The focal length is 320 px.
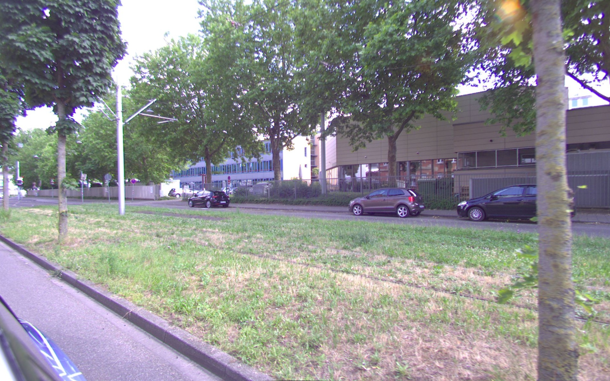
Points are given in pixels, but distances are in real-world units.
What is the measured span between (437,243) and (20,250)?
33.6ft

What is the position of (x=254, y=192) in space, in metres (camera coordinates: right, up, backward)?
(-4.56, -0.26, -31.16)

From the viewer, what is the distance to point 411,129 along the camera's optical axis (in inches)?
1058

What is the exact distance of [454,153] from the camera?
24.7 m

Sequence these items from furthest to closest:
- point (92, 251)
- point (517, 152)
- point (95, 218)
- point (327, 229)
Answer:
point (517, 152) > point (95, 218) > point (327, 229) > point (92, 251)

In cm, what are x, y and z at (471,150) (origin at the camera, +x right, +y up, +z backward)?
(1077, 241, -1995)

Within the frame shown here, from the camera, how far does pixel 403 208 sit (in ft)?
49.1

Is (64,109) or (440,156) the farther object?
(440,156)

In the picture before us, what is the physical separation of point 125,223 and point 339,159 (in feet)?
72.4

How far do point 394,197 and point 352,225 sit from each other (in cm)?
512

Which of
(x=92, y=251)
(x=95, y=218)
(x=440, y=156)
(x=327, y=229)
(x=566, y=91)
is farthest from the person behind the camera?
(x=440, y=156)

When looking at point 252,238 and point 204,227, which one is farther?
point 204,227

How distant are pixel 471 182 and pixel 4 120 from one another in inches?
894

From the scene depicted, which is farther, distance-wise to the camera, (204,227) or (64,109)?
(204,227)

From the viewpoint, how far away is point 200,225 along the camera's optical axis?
11650 mm

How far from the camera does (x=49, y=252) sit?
278 inches

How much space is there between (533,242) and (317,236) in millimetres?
5261

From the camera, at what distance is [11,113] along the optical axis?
14.0m

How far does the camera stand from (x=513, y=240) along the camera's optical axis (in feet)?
25.9

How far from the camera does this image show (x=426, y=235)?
873 cm

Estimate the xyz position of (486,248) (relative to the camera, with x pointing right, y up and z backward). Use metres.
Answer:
(3.90, -1.20, -6.63)

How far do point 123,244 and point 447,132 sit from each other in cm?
2420

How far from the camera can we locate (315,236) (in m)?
8.77
